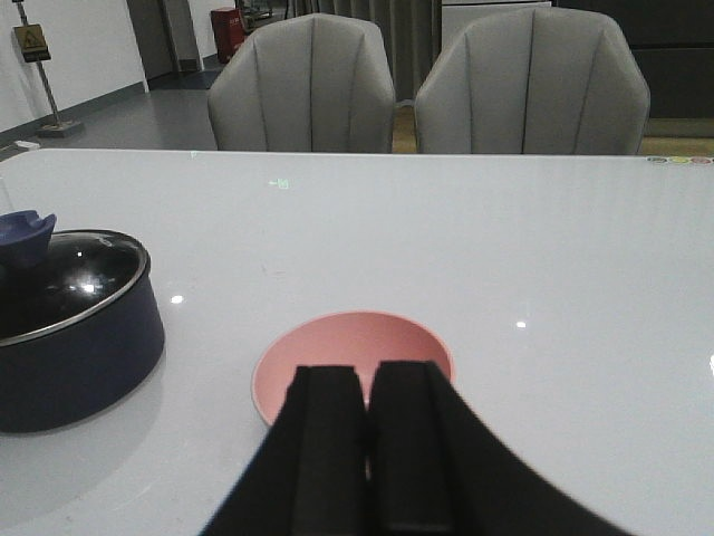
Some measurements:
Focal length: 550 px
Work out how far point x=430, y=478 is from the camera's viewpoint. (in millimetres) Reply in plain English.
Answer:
About 85 mm.
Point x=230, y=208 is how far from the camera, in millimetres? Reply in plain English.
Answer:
It's about 775 mm away.
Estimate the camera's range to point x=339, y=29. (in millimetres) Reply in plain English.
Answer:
Looks like 1333 mm.
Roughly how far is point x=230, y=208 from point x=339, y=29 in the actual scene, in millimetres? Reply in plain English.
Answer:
I get 748 mm.
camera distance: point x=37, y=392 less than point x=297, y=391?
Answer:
No.
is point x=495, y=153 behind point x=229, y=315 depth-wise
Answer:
Yes.
